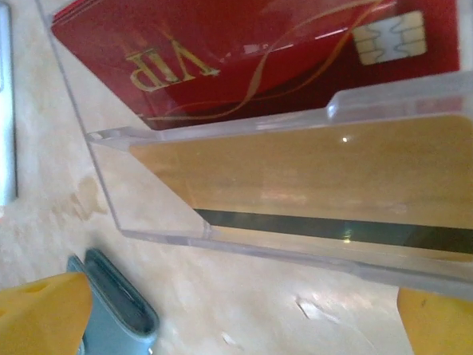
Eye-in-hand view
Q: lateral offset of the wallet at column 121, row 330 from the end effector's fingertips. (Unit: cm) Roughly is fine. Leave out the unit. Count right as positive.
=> -7
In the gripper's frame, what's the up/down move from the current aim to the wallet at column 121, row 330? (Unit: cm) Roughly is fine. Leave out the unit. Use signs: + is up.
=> -9
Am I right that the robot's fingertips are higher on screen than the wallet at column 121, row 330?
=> yes
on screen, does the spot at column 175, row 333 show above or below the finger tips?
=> below
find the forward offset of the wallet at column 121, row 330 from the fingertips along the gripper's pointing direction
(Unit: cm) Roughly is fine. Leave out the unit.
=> 5
